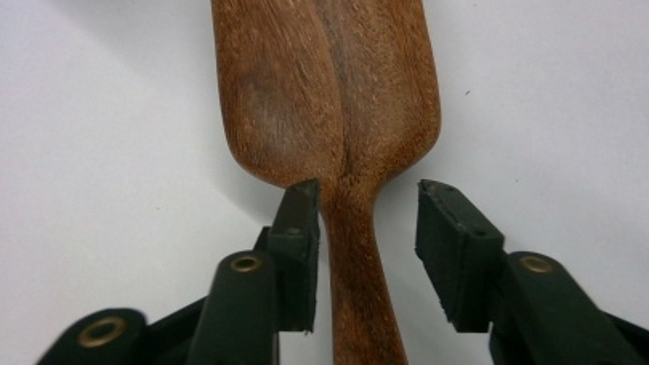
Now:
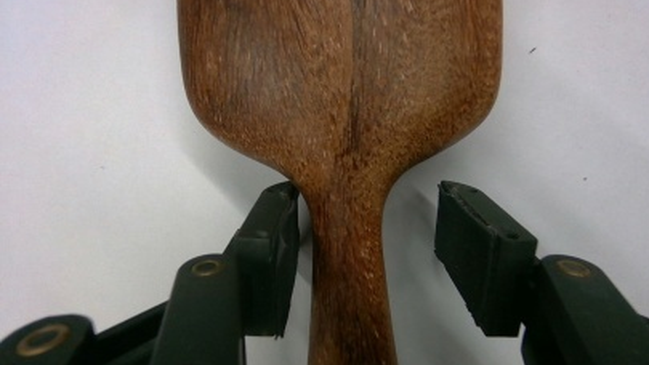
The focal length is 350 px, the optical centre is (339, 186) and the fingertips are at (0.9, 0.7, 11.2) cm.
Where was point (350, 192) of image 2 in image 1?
[350, 201]
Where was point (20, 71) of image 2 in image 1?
[88, 142]
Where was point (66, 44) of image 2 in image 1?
[122, 119]
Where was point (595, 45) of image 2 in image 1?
[511, 85]
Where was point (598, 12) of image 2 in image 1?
[510, 62]
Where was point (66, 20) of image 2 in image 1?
[121, 102]
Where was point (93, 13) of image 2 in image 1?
[141, 96]
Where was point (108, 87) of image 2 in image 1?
[156, 148]
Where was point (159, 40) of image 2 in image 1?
[193, 112]
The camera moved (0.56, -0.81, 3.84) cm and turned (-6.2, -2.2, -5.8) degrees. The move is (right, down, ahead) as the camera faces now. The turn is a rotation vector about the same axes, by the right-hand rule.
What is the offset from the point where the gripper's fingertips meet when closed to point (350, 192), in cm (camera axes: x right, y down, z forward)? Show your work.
Match in image 1: (350, 201)
Lens distortion: small
With the camera's turn undone = (350, 201) rotated by (6.2, 2.2, 5.8) degrees = (364, 165)
Parallax in y = 165 − 192 = -27 px
Pixels from centre = 165 − 186 = -21 px
Depth = (focal length × move down − pixels from centre × move ahead) / parallax = (350 × (-0.81) − (-21) × 3.84) / (-27) = (-283.5 − (-80.64)) / (-27) = -202.86 / (-27) = 7.5 cm
Right of the camera = (x − centre x) × depth / focal length = (350 − 339) × 7.5 / 350 = 0.2 cm
Down from the camera = (y − centre y) × depth / focal length = (192 − 186) × 7.5 / 350 = 0.1 cm
From the fingertips = (right, down, depth) − fingertips = (0.2, 0.1, 7.5) − (0.9, 0.7, 11.2) = (-0.7, -0.6, -3.7) cm
If I closed now, would that point be between the fingertips? maybe
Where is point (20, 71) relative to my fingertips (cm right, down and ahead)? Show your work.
Match in image 1: (88, 142)
Lens distortion: small
With the camera's turn undone = (88, 142) rotated by (6.2, 2.2, 5.8) degrees = (110, 80)
Parallax in x = 110 − 20 = 90 px
Pixels from centre = 110 − 339 = -229 px
Depth = (focal length × move right − pixels from centre × move ahead) / parallax = (350 × 0.56 − (-229) × 3.84) / 90 = (196 − (-879.36)) / 90 = 1075.36 / 90 = 11.9 cm
Right of the camera = (x − centre x) × depth / focal length = (20 − 339) × 11.9 / 350 = -10.8 cm
Down from the camera = (y − centre y) × depth / focal length = (71 − 186) × 11.9 / 350 = -3.9 cm
From the fingertips = (right, down, depth) − fingertips = (-10.8, -3.9, 11.9) − (0.9, 0.7, 11.2) = (-11.7, -4.6, 0.7) cm
If I closed now, would that point be between the fingertips? no
